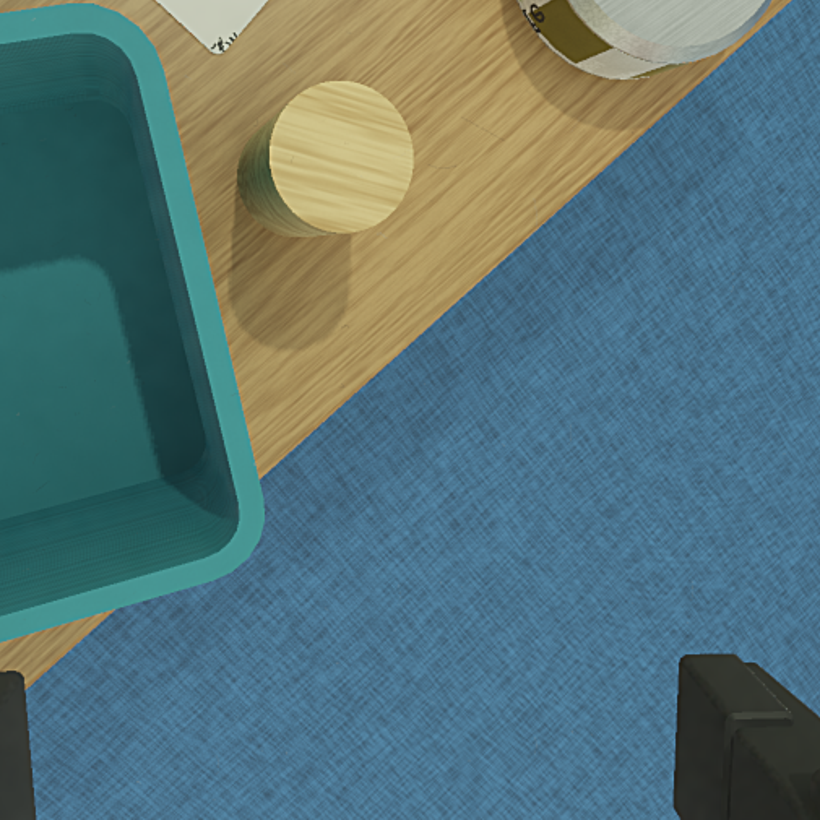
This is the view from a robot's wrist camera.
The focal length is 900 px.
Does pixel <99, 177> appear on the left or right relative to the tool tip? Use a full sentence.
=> In the photo, pixel <99, 177> is found to the left of the gripper.
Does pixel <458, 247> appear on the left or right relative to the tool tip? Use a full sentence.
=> In the photo, pixel <458, 247> is found to the right of the gripper.
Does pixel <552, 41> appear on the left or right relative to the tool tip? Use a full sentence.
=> In the photo, pixel <552, 41> is found to the right of the gripper.
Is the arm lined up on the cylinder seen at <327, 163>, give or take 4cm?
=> nope
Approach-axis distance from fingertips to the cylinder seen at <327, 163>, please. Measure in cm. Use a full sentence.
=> Ignoring sideways offset, the cylinder seen at <327, 163> is ahead of the fingertips along the gripper's axis by 12.2cm.
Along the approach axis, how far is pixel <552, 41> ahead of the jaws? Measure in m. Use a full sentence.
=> The approach depth from the fingertips to pixel <552, 41> is about 0.194m.
